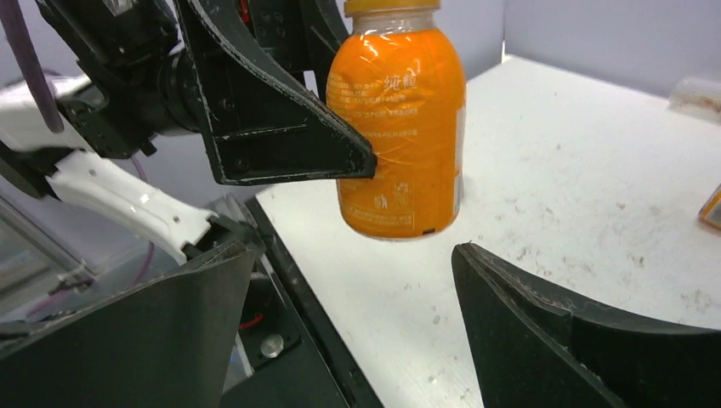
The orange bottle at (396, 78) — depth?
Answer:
0.144 meters
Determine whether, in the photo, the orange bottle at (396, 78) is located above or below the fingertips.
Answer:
Above
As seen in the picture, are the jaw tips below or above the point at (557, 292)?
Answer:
Above
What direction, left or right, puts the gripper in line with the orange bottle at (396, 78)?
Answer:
Right
